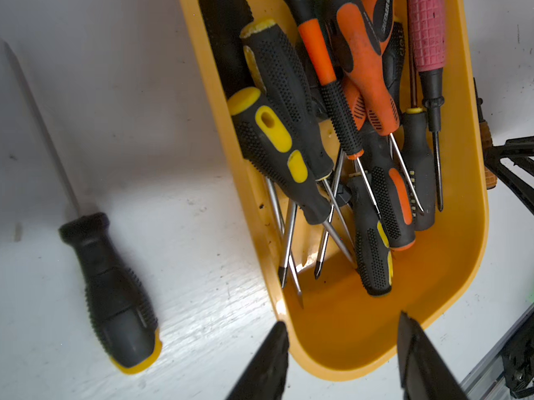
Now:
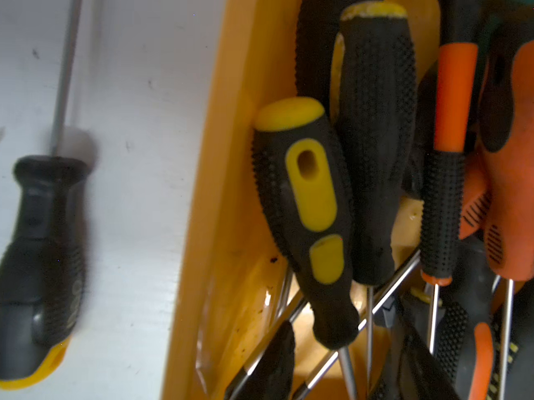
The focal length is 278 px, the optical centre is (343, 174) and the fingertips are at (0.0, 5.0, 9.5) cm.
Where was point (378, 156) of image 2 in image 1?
[296, 101]
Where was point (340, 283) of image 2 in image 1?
[309, 180]
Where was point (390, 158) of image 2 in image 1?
[302, 100]
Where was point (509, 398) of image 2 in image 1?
[422, 200]
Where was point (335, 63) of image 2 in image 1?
[250, 63]
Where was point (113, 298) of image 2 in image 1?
[169, 292]
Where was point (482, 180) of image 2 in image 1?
[354, 90]
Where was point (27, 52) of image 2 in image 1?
[6, 159]
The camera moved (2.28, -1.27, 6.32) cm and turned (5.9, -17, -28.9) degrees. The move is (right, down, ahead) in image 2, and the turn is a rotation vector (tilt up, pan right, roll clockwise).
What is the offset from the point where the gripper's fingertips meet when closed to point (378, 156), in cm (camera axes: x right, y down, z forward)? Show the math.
Match in image 1: (296, 101)
Lens distortion: small, but non-square pixels can throw off triangulation
Estimated depth: about 7.8 cm
Right of the camera = (x - centre x) * depth / focal length = (378 - 343) * 7.8 / 278 = 1.0 cm
Down from the camera = (y - centre y) * depth / focal length = (156 - 174) * 7.8 / 278 = -0.5 cm
Offset = (right, down, depth) - fingertips = (1.0, -0.5, 7.8) - (0.0, 5.0, 9.5) = (1.0, -5.5, -1.7) cm
Would closing now pinch that exact spot? no
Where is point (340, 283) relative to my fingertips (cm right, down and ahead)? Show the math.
Match in image 1: (309, 180)
Lens distortion: small, but non-square pixels can throw off triangulation
Estimated depth: about 8.6 cm
Right of the camera: about -0.1 cm
Down from the camera: about 3.1 cm
Offset = (right, down, depth) - fingertips = (-0.1, 3.1, 8.6) - (0.0, 5.0, 9.5) = (-0.1, -1.9, -0.9) cm
Would closing now pinch that exact spot? no
